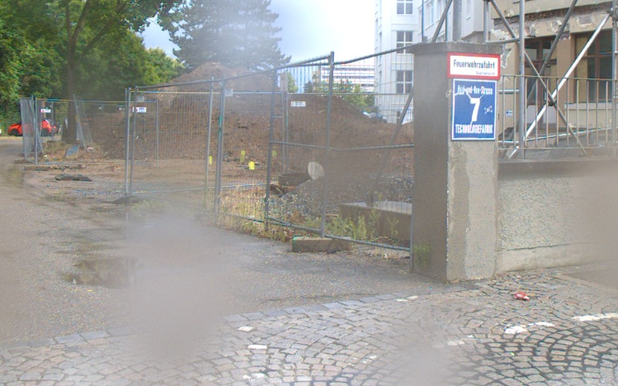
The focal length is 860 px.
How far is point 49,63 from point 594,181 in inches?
2961

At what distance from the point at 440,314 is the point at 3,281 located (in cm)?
371

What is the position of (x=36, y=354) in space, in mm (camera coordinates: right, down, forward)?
(-1620, 915, 5228)

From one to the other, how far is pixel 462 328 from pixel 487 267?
1.75 meters

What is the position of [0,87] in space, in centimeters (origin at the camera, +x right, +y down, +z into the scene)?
(-2270, -743, 6402)

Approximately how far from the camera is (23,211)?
43.9 feet

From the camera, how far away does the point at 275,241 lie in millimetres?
9803

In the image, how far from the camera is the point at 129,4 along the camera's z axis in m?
30.6

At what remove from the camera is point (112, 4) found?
107 feet

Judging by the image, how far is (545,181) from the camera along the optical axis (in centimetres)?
789

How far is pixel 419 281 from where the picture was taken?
7.38 m

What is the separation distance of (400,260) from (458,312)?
1.76 metres

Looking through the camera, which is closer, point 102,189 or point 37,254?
point 37,254

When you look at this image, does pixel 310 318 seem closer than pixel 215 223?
Yes

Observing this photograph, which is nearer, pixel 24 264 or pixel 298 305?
pixel 298 305

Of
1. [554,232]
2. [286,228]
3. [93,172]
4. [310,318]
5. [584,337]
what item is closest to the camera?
[584,337]

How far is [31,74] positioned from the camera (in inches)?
3003

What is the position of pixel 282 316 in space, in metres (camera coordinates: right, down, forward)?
(-0.19, 0.83, 6.17)

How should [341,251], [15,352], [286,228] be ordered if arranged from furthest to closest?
[286,228], [341,251], [15,352]

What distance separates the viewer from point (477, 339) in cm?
564

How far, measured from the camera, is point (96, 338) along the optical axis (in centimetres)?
561

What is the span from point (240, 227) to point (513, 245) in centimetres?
432

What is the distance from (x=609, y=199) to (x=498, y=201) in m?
1.49
